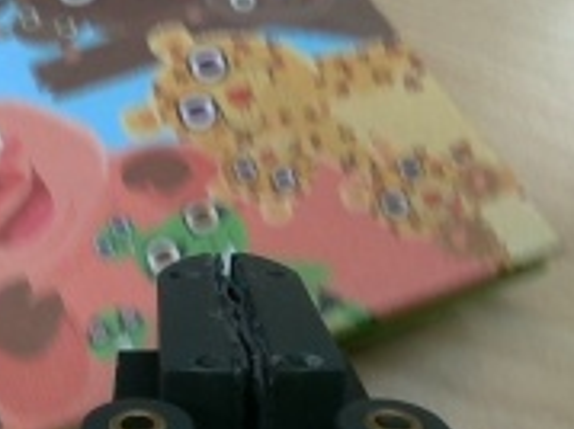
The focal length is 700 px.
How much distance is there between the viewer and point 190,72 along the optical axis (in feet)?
0.489

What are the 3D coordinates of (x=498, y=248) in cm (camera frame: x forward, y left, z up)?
(12.7, -3.5, -0.6)

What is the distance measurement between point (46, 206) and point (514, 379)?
0.305ft

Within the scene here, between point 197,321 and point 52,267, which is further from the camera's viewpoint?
point 52,267

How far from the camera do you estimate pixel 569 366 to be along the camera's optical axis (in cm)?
13.8

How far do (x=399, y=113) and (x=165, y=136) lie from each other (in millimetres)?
46

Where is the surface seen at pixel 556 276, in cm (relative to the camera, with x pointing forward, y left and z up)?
(14.9, -5.3, -1.3)

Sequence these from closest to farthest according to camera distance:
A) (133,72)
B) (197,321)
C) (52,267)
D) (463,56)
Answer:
(197,321), (52,267), (133,72), (463,56)

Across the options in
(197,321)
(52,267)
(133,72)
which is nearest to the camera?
(197,321)

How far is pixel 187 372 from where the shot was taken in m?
0.070

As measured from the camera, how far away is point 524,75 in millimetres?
183

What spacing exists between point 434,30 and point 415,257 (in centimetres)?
8.7

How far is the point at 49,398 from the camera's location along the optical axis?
0.345ft

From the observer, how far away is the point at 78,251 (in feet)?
0.400

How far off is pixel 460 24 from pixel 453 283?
0.094 meters

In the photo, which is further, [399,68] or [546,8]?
[546,8]

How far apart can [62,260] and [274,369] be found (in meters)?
0.064

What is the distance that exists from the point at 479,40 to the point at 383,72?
0.165 feet

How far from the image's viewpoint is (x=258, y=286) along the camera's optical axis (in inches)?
3.38

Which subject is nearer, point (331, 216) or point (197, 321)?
point (197, 321)

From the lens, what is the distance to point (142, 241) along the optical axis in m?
0.124

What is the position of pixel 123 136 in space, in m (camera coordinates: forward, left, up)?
(0.138, 0.033, 0.016)

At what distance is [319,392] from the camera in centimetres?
7.1
